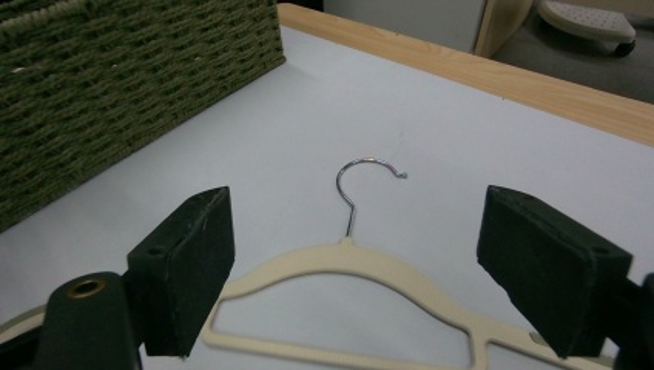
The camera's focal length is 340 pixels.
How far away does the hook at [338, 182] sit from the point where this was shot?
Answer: ~25.2 centimeters
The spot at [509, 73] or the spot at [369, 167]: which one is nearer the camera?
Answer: the spot at [369, 167]
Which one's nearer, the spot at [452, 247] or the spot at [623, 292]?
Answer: the spot at [623, 292]
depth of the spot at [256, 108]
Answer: ~32.4 centimeters
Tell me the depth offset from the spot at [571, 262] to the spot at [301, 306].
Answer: ~12.5 centimeters
